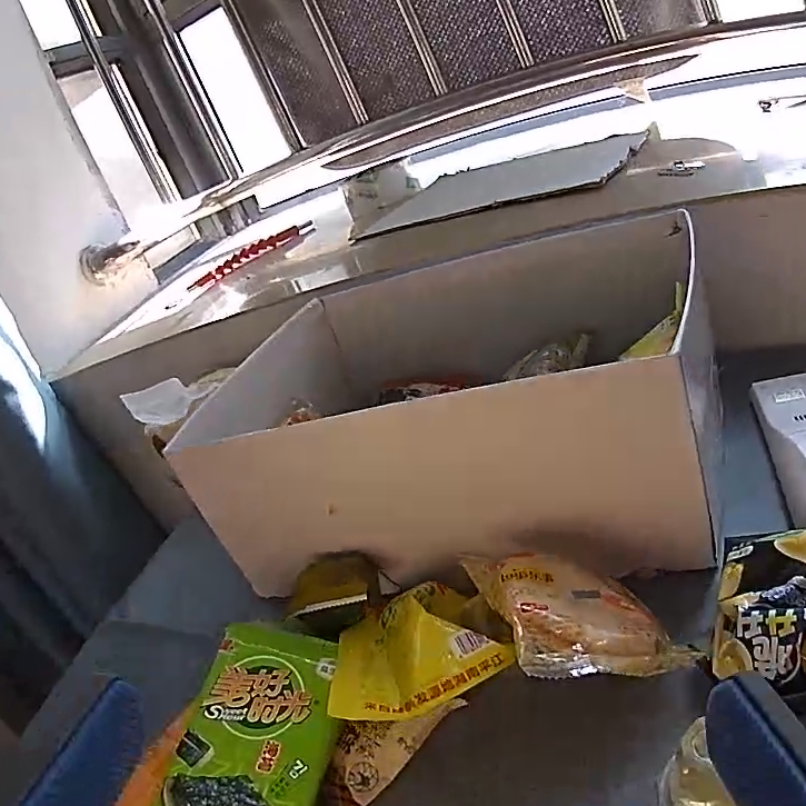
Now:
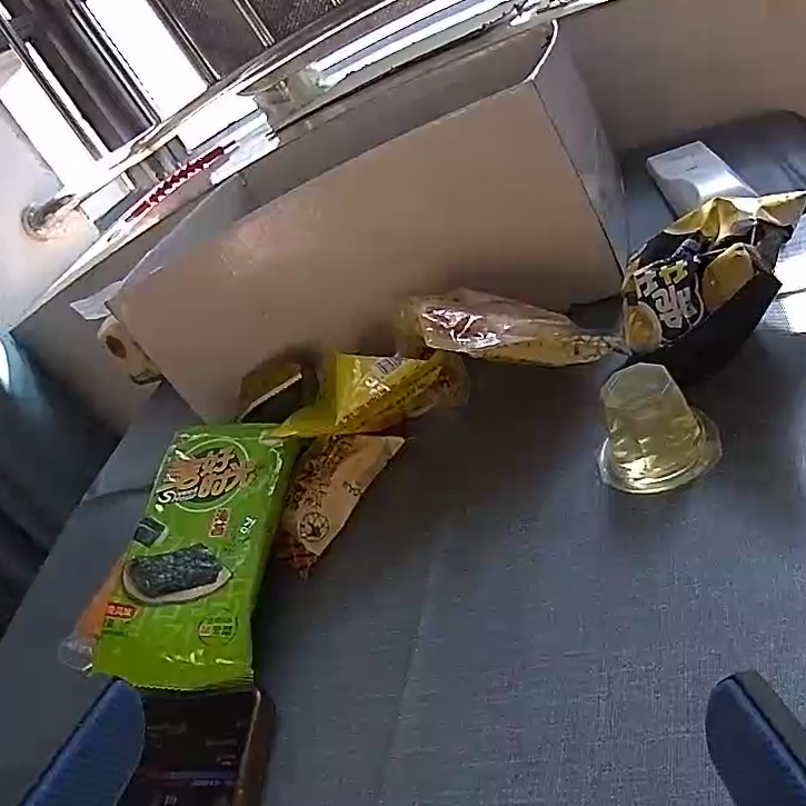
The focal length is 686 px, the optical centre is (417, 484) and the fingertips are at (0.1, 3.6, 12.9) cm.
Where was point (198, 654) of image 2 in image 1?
out of view
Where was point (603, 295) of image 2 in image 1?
[688, 567]
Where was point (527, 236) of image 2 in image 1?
[629, 507]
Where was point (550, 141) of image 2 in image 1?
[682, 429]
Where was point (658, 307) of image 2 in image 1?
[755, 654]
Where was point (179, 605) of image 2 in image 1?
out of view
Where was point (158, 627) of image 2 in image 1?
out of view
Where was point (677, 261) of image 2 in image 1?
[786, 609]
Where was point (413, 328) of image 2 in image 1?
[498, 606]
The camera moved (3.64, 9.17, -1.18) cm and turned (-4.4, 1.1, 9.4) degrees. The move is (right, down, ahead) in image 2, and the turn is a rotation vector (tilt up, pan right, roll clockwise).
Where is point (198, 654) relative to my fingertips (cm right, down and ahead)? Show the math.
Match in image 1: out of view, so can't triangulate
Depth by eye ≈ 25.7 cm
Right of the camera ≈ -8.7 cm
Down from the camera ≈ 6.7 cm
From the fingertips = (right, down, depth) - fingertips = (-8.7, 6.7, 25.7) - (0.1, 3.6, 12.9) = (-8.8, 3.1, 12.8) cm
Between the fingers? no
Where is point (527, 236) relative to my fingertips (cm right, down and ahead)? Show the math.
Match in image 1: (629, 507)
Lens distortion: too large to triangulate
Depth by eye ≈ 31.6 cm
Right of the camera ≈ 5.4 cm
Down from the camera ≈ -12.1 cm
From the fingertips = (right, down, depth) - fingertips = (5.4, -12.1, 31.6) - (0.1, 3.6, 12.9) = (5.3, -15.7, 18.7) cm
Between the fingers? no
